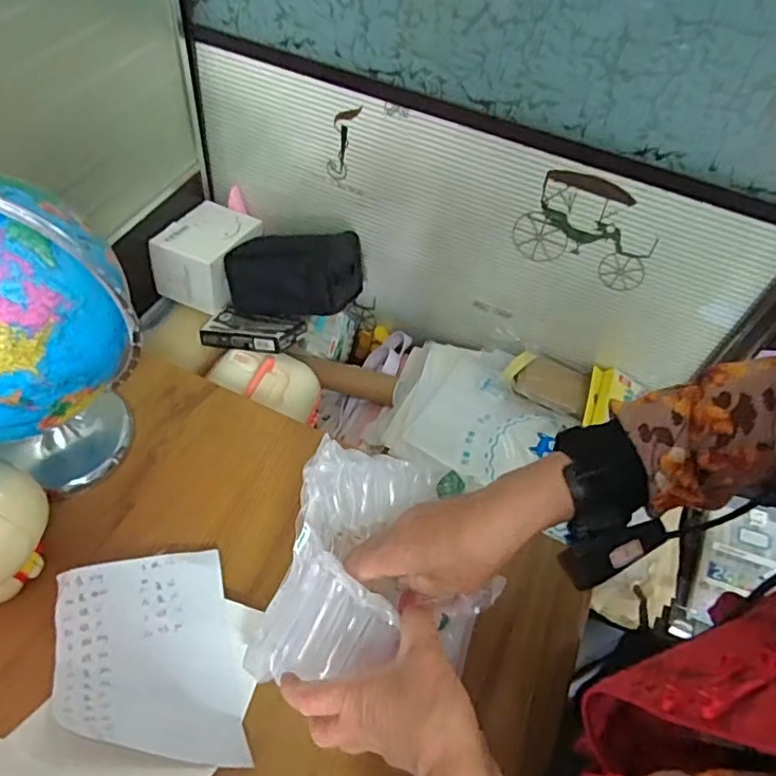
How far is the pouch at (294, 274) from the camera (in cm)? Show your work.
Opposite edges: (226, 279), (364, 272)
True span ≈ 21.1 cm
Span in pixels = sqrt((364 - 226)^2 + (279 - 272)^2) = 138 px
Focal length ≈ 600 px
Distance = focal length * true span / span in pixels = 600 * 21.1 / 138 = 91.7 cm
